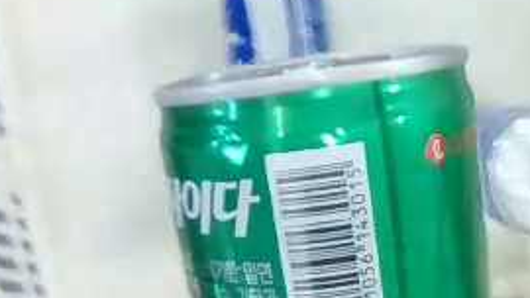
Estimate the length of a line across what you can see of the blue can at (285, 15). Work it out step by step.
Real span ~ 5.0 cm
Endpoints: (224, 23), (327, 11)
Apparent span = sqrt((327 - 224)**2 + (23 - 11)**2) = 104 px
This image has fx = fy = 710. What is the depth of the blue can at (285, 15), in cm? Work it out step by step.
Depth = focal length * real span / apparent span = 710 * 5.0 / 104 = 34.1 cm
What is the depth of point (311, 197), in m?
0.097
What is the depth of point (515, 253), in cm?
39.3
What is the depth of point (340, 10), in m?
0.372
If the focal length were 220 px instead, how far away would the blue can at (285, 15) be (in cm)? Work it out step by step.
Depth = focal length * real span / apparent span = 220 * 5.0 / 104 = 10.6 cm
